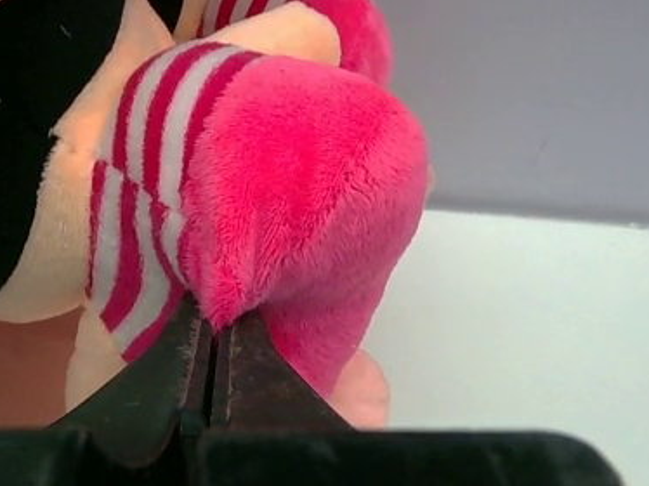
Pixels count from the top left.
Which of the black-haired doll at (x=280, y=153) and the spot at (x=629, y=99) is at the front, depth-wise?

The black-haired doll at (x=280, y=153).

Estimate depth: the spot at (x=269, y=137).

Approximately 133 millimetres.

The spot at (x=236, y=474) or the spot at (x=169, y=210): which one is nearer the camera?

The spot at (x=236, y=474) is closer.

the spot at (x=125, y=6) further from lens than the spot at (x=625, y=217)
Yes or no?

No.

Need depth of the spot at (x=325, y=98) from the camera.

Estimated at 141 millimetres.

